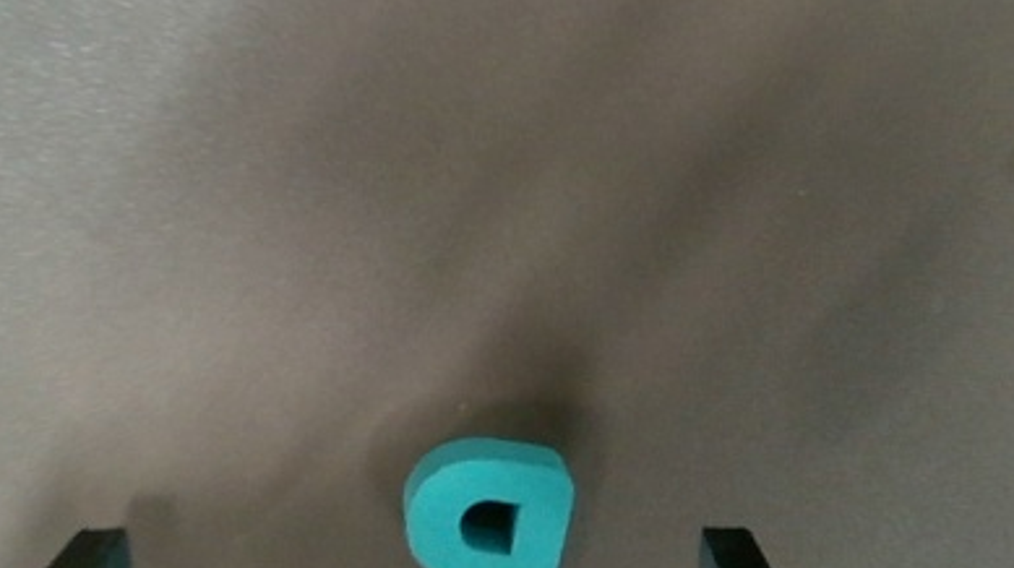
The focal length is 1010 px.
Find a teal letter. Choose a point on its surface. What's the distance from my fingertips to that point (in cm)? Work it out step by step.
Where the fingertips would meet: pixel (416, 554), depth: about 16.4 cm
Teal letter: pixel (486, 501), depth: about 16.0 cm
Forward = object depth - fingertip depth = 16.0 - 16.4 = -0.4 cm
Right of the fingertips: about 1.1 cm
Down from the fingertips: about -1.0 cm
Straight-line distance = sqrt(forward^2 + right^2 + down^2) = sqrt((-0.4)^2 + 1.1^2 + (-1.0)^2) = 1.5 cm
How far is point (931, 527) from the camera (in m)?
0.171
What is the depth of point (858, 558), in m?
0.170
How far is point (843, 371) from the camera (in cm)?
16.6
